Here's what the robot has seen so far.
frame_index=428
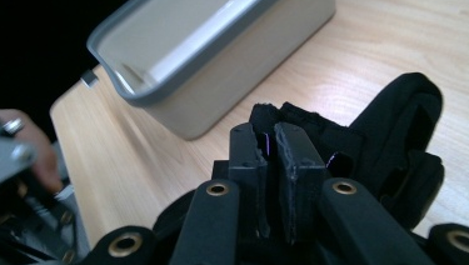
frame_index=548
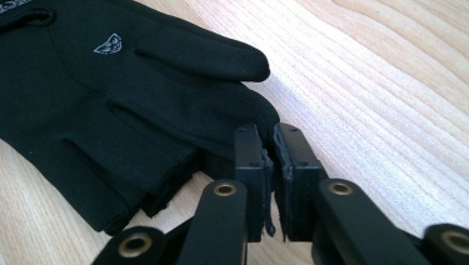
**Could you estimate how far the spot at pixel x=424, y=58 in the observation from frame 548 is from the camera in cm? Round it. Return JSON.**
{"answer_cm": 14}

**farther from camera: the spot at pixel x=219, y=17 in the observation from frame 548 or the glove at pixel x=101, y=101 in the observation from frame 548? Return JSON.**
{"answer": "spot at pixel x=219, y=17 in the observation from frame 548"}

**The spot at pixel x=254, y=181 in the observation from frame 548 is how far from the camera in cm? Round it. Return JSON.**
{"answer_cm": 8}

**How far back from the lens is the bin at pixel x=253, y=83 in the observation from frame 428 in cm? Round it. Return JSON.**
{"answer_cm": 29}

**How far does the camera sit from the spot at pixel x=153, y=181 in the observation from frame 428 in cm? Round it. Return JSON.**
{"answer_cm": 29}

